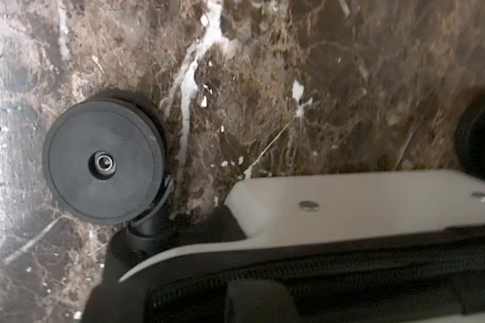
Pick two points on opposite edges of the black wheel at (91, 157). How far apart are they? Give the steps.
Physical span ≈ 6.1 cm
Opposite edges: (43, 157), (165, 157)
Span in the image = 165 − 43 = 122 px
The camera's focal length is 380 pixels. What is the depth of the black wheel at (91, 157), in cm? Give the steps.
Depth = focal length × physical span / span in the image = 380 × 6.1 / 122 = 19.0 cm
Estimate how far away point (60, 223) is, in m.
0.230
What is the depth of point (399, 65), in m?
0.235
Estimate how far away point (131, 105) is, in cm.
19.4
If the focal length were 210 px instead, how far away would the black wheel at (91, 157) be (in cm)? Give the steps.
Depth = focal length × physical span / span in the image = 210 × 6.1 / 122 = 10.5 cm
